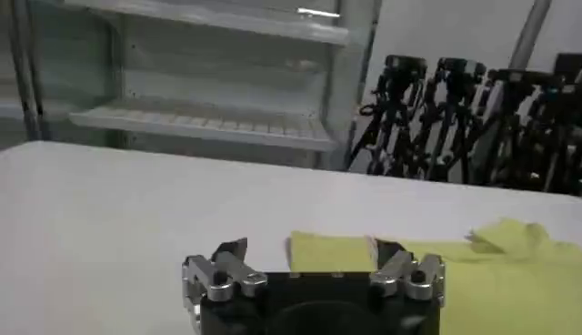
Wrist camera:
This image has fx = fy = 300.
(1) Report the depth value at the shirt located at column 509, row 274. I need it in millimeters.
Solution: The camera is 374 mm from the shirt located at column 509, row 274.
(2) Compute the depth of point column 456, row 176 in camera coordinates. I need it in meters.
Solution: That's 1.623 m.
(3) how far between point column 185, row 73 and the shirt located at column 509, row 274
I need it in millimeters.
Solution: Best guess: 1325 mm.
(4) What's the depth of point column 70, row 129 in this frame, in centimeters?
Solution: Roughly 100.8 cm.
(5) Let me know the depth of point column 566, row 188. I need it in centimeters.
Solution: Depth: 129.0 cm.
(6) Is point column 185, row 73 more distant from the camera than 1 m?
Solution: yes
